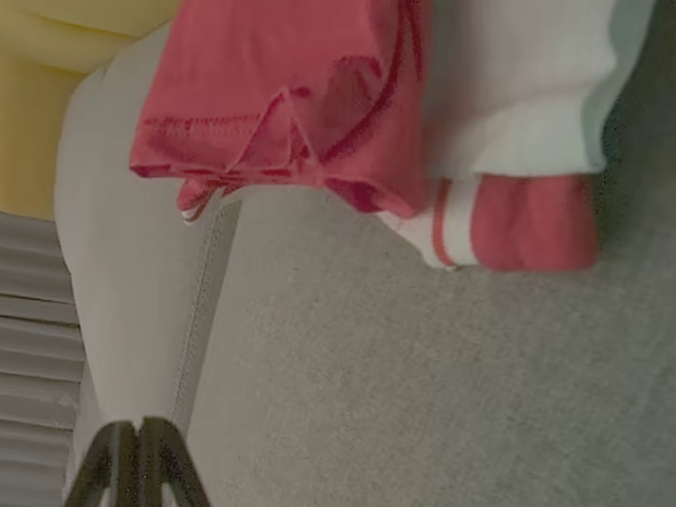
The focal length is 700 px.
how far between the point at (482, 280) and the point at (572, 355)
Use cm.
=> 3.5
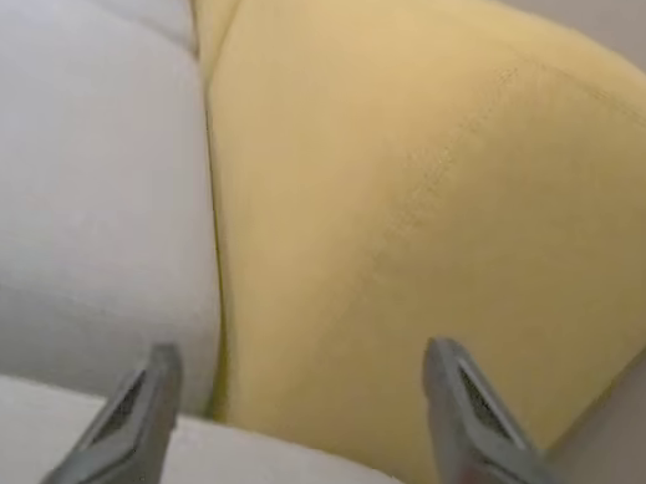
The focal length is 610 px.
how far between the point at (138, 102) and the point at (64, 98)
Use cm.
=> 14.5
